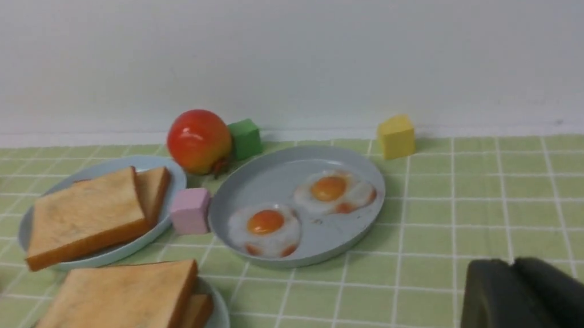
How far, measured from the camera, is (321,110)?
2.163 feet

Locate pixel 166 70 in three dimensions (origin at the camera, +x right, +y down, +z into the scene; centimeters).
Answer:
(-16.2, -12.1, 67.7)

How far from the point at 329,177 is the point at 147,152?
27.2 cm

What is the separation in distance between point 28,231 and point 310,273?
1.079ft

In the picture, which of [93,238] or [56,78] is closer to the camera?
[93,238]

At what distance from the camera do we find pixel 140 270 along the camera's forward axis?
452 millimetres

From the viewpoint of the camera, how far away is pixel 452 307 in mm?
421

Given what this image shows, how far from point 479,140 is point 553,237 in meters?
0.166

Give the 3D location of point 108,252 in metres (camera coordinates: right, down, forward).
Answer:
(-0.187, 0.090, 0.531)

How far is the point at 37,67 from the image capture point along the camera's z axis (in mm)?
724

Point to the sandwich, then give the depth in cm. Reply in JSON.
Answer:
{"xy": [112, 314], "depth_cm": 41.4}

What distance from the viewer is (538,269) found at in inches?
3.93

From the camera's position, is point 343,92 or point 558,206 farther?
point 343,92

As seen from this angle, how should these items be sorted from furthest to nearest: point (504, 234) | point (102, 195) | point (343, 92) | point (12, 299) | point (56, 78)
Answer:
point (56, 78), point (343, 92), point (102, 195), point (12, 299), point (504, 234)

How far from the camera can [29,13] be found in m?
0.674

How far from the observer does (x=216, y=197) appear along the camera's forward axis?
56.0 cm

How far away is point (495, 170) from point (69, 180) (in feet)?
1.640

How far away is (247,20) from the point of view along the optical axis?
1.997 ft
